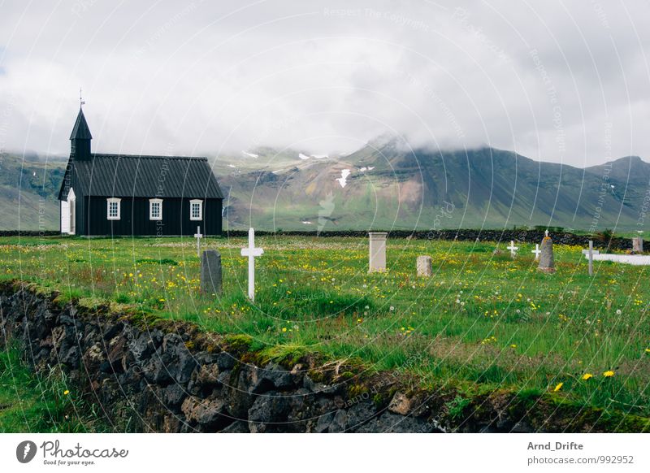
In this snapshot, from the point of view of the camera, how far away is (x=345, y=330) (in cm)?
1016

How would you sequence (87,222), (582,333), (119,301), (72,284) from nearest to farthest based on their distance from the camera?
(582,333), (119,301), (72,284), (87,222)

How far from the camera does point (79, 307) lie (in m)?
14.2

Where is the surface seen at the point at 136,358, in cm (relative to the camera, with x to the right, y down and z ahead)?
(-340, 219, 1145)

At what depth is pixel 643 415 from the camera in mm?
6500

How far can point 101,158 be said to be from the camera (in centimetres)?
5806

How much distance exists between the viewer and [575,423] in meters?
6.38

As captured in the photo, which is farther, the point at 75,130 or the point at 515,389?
the point at 75,130

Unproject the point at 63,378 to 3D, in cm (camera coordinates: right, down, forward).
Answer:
(-524, 285, 1277)

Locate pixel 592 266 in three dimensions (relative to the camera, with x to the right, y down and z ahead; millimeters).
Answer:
(10474, 1160, 24875)

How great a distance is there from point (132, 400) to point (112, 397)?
2.32 feet

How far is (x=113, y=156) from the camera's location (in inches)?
2307

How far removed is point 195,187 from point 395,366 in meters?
52.5

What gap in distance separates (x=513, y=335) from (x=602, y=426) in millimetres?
3207

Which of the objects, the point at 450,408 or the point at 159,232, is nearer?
the point at 450,408

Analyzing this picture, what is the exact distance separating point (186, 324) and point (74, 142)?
51.7 meters

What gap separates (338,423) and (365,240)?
1381 inches

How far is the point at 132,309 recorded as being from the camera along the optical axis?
12.7 meters

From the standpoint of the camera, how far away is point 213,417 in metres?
9.19

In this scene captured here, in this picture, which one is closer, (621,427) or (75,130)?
(621,427)

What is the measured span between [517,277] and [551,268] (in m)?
3.49

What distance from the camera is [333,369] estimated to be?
8.07 m

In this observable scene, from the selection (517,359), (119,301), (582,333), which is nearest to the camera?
(517,359)
